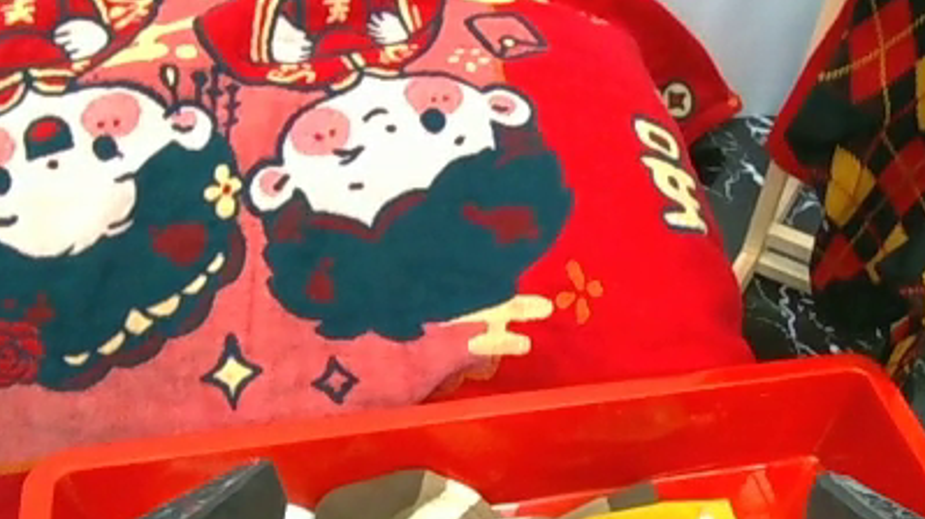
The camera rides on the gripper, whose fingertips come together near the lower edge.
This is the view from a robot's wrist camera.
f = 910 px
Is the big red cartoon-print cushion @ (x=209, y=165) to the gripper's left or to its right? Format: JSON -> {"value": "left"}
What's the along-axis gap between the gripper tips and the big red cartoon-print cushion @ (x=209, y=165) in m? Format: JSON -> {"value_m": 0.288}
